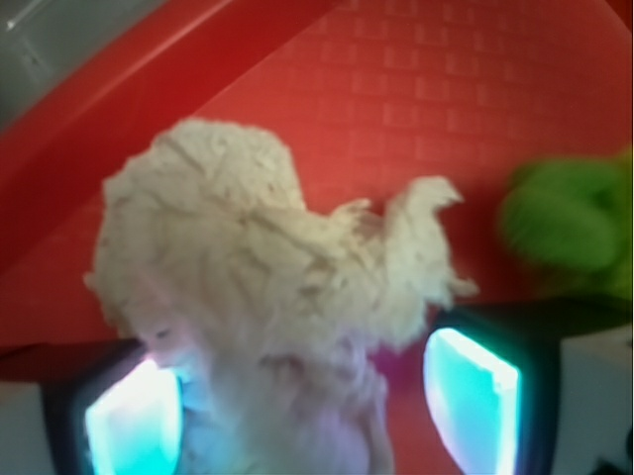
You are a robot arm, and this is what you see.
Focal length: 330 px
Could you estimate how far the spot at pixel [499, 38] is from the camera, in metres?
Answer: Depth: 0.084 metres.
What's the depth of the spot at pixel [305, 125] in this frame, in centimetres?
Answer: Roughly 7.9 centimetres.
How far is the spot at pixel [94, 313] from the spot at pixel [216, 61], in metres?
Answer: It comes to 0.064 metres.
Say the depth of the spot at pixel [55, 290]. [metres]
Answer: Close to 0.073 metres.
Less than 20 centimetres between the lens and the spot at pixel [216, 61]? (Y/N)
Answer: Y
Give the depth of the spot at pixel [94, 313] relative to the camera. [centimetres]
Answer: 7.2 centimetres or so.
